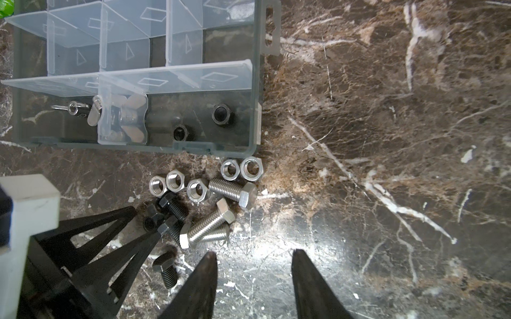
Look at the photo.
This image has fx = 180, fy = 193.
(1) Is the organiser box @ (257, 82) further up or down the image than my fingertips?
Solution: Up.
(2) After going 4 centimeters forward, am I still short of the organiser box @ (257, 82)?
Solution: Yes.
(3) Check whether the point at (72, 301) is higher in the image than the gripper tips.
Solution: No.
